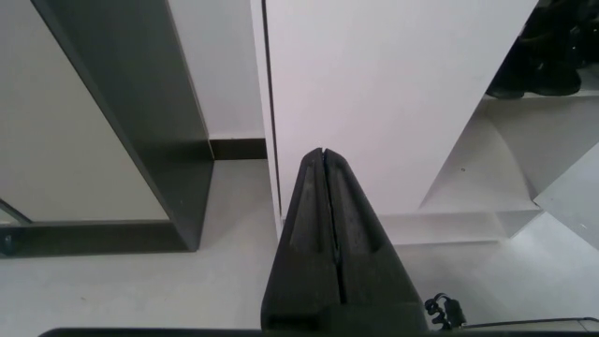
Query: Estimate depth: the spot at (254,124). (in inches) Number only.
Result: 31.9
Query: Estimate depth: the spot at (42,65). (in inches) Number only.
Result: 13.2
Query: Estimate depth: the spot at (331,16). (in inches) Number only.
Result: 12.4
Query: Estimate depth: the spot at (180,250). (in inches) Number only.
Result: 27.7
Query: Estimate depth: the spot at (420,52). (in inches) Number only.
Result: 13.8
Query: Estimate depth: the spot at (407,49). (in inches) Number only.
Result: 13.7
